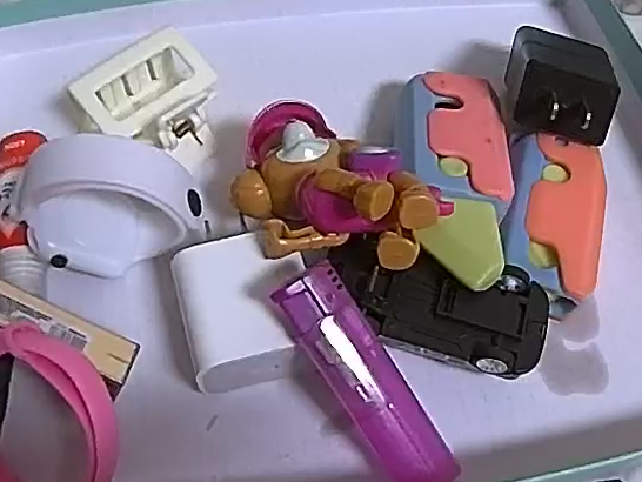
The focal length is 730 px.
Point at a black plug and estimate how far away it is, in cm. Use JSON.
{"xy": [562, 86], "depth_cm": 24.5}
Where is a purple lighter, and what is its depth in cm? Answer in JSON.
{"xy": [365, 375], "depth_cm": 20.8}
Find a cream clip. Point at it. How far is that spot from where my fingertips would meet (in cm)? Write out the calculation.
Where the fingertips would meet: pixel (265, 469), depth ≈ 12.9 cm
Cream clip: pixel (145, 82), depth ≈ 27.0 cm
Forward = object depth − fingertip depth = 27.0 − 12.9 = 14.1 cm
Right of the fingertips ≈ -4.5 cm
Down from the fingertips ≈ -10.8 cm
Total distance = √(forward² + right² + down²) = √(14.1² + (-4.5)² + (-10.8)²) = 18.3 cm
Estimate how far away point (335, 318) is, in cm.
20.6
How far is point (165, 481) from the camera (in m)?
0.22
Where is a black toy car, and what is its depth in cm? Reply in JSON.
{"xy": [466, 319], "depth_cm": 21.8}
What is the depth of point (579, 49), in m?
0.27
